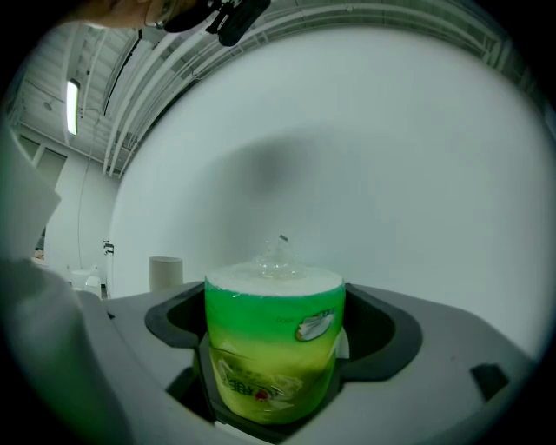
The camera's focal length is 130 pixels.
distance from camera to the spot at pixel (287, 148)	160 mm.
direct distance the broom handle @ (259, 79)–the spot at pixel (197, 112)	Not visible.
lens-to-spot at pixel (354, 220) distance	115 mm.
